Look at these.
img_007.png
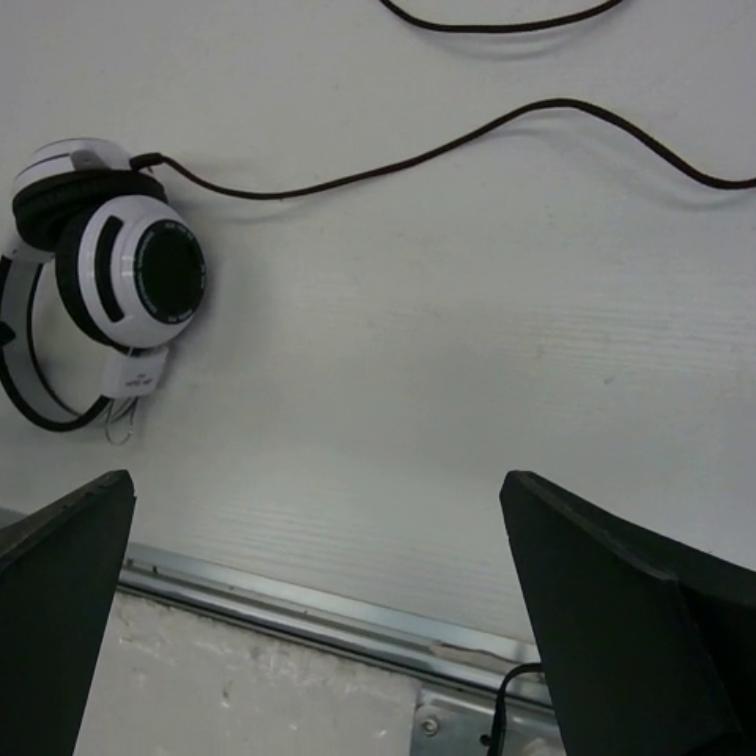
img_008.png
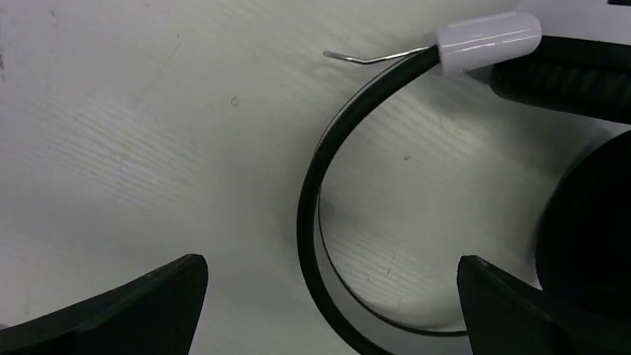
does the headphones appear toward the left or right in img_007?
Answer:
Left
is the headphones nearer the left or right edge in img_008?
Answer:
Right
